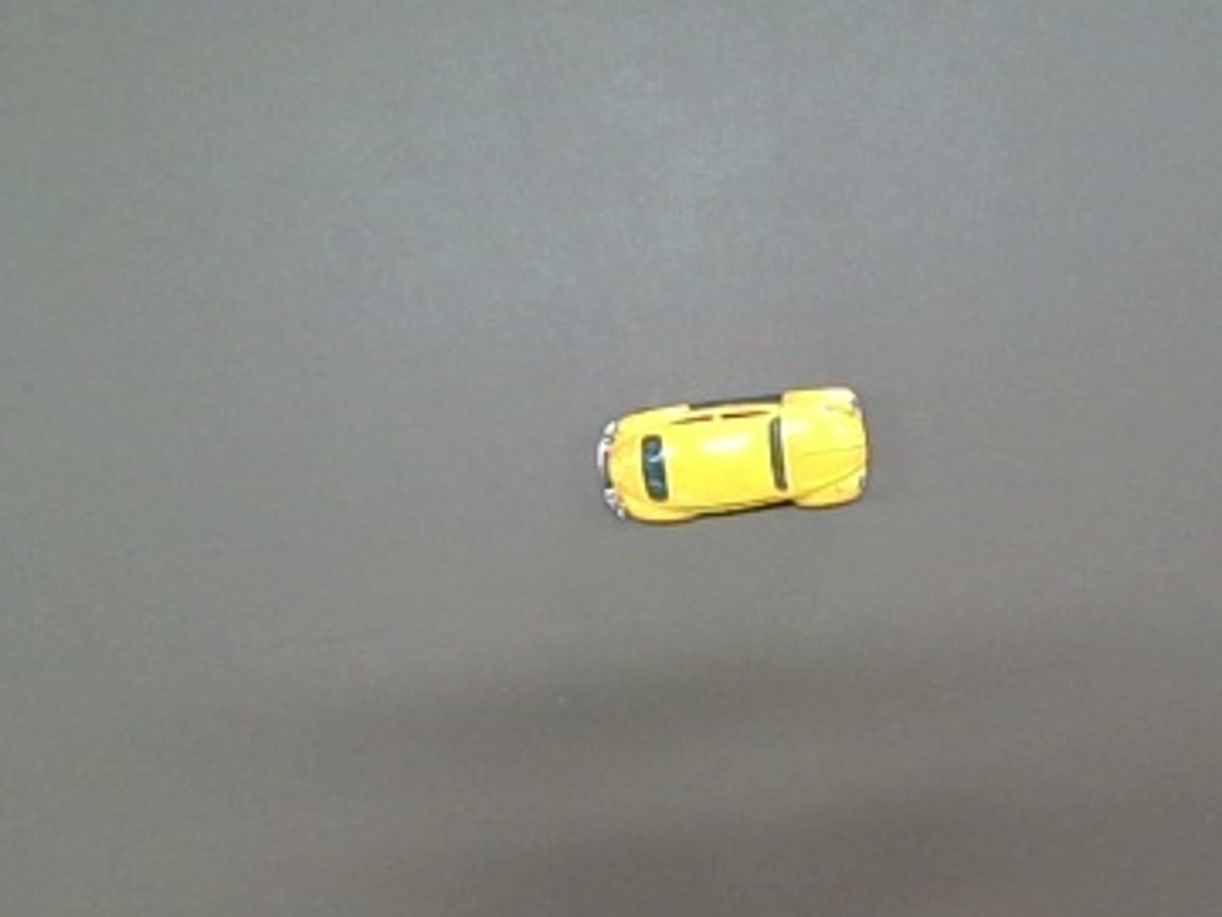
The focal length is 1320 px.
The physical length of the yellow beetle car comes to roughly 108 mm.
